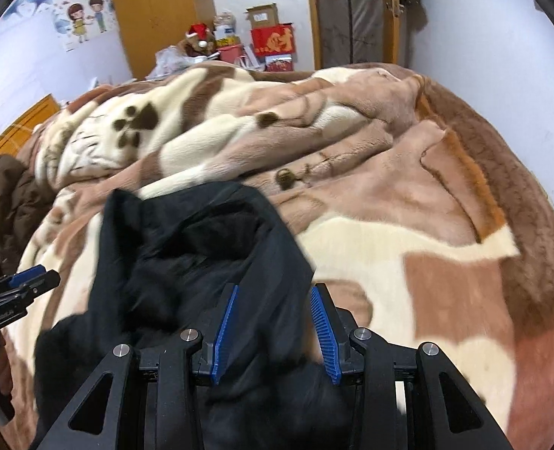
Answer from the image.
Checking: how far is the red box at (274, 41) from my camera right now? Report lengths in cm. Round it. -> 171 cm
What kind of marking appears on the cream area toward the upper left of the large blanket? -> A dark brown paw print
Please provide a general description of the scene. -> A thick, fluffy blanket in brown, tan and cream is spread in folds across a bed, with a dark garment lying on it. Black gripper jaws with blue tips extend into view from the bottom, and part of another similar device is visible at the left edge. Boxes and assorted items are stacked in the background near a doorway.
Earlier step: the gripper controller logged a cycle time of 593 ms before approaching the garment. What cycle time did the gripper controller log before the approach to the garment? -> 593 ms
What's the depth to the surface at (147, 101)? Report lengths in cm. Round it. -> 40 cm
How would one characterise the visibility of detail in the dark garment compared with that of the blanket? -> The dark garment shows little detail because its folds merge into deep shadow, whereas the blanket's patterns are clearly visible.
